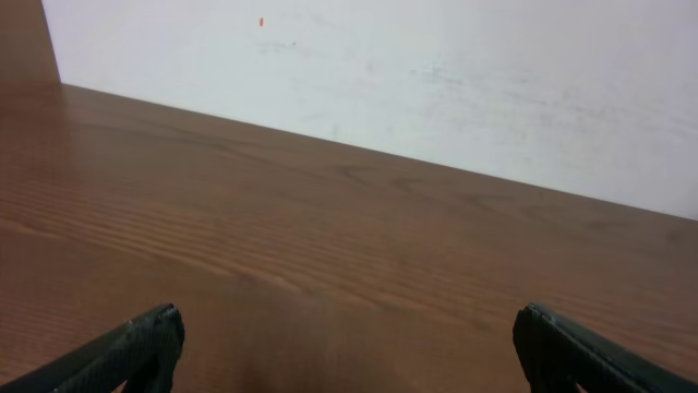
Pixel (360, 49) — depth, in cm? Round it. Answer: 54 cm.
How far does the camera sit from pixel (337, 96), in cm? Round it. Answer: 58 cm.
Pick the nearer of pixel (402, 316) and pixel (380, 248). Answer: Pixel (402, 316).
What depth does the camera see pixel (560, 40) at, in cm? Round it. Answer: 51 cm.
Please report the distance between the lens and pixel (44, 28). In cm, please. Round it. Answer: 57 cm.
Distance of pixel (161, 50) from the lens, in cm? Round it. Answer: 57 cm.
